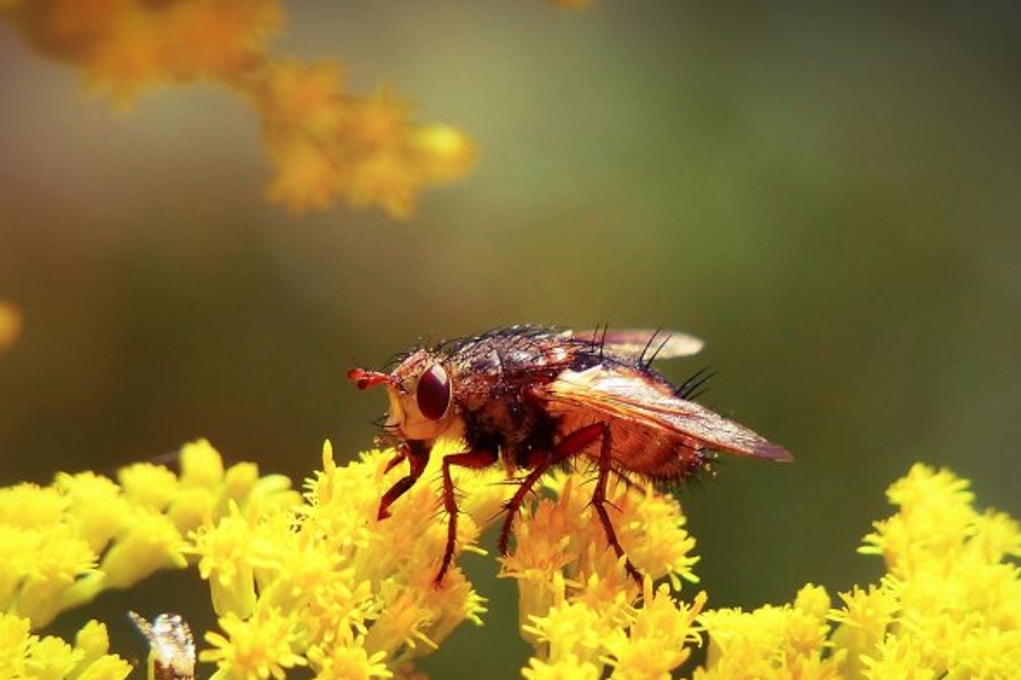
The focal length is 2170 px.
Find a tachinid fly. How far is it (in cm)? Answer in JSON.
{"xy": [551, 412], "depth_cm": 6.4}
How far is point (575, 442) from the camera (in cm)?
6.4
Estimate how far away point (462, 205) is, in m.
0.07
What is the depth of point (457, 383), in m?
0.06
